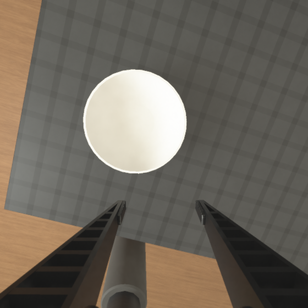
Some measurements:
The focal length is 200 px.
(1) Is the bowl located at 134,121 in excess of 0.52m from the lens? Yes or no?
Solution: No.
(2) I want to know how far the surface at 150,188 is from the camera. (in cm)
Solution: It's roughly 36.2cm from the lens.
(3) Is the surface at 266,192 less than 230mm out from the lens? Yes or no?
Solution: No.
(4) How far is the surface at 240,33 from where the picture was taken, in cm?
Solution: Roughly 31.7cm.
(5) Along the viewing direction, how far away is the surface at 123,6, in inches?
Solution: Its depth is about 11.8in.
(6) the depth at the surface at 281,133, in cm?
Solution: About 35.6cm from the camera.
